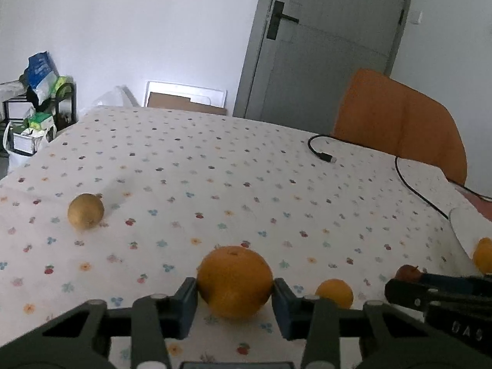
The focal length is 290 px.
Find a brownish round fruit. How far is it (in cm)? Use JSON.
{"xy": [234, 278], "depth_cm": 13.9}
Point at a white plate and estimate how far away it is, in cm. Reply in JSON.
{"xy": [470, 226], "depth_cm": 28.5}
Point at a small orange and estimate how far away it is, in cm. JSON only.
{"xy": [337, 290], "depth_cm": 16.7}
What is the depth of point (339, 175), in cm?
36.2
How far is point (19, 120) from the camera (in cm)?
134.0
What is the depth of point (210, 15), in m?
1.270
